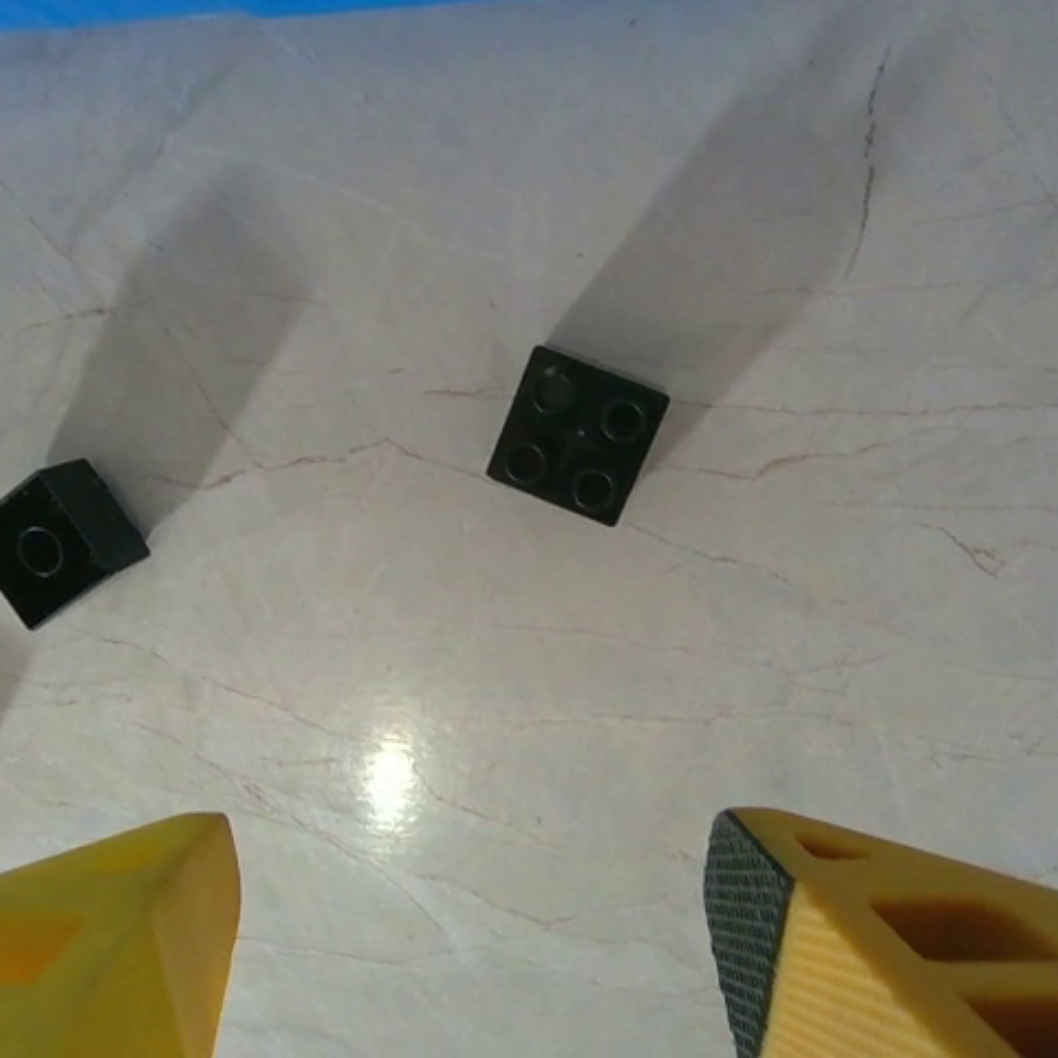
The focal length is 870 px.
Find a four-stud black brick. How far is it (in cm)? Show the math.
Pixel: (578, 435)
Endpoints: (551, 501), (604, 368)
Size in pixels = √((604 − 551)² + (501 − 368)²) = 143 px
True size ≈ 3.1 cm
Depth = focal length × true size ÷ size in pixels = 870 × 3.1 ÷ 143 = 18.9 cm
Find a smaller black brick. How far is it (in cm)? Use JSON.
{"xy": [54, 543], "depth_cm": 21.8}
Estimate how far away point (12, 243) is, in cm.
22.4
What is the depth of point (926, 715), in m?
0.21
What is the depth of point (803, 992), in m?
0.07
